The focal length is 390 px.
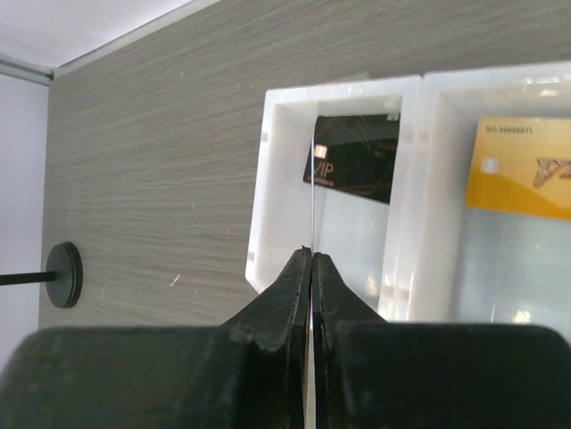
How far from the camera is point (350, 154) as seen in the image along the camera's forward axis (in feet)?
0.910

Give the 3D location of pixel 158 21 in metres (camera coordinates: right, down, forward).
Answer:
(-0.169, -0.258, 0.531)

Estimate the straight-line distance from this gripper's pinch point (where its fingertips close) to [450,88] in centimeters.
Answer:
12.5

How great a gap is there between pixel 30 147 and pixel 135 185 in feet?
1.261

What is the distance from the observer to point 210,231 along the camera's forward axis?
44.3 cm

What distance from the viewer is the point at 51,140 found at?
74.7cm

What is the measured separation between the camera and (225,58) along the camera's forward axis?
0.438 meters

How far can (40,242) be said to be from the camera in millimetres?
807

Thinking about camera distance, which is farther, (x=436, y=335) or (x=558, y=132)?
(x=558, y=132)

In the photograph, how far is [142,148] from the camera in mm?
541

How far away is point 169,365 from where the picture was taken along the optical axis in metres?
0.033

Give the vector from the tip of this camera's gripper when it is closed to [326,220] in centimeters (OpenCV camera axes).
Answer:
(2.6, -1.2, 18.8)

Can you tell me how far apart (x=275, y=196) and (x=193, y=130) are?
22.4 centimetres

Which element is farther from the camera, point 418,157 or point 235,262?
point 235,262

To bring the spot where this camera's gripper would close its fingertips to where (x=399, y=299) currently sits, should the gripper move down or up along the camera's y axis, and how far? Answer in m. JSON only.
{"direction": "down", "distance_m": 0.030}

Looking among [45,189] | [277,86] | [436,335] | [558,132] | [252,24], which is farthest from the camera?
[45,189]

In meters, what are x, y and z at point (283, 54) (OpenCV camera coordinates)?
(-0.002, -0.158, 0.382)

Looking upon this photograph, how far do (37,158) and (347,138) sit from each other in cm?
74.5

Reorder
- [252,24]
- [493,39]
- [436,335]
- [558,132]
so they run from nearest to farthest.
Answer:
[436,335], [558,132], [493,39], [252,24]

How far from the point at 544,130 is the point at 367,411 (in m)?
0.223

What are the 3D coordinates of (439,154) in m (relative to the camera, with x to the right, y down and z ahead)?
(0.086, -0.033, 0.208)

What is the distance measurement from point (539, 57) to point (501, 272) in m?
0.143

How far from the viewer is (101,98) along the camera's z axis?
625 millimetres

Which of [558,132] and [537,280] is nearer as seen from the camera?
[558,132]

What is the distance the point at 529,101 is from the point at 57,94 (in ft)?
2.594

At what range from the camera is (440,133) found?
206 millimetres

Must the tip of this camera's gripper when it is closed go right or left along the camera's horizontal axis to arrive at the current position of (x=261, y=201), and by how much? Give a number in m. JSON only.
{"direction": "left", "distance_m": 0.026}
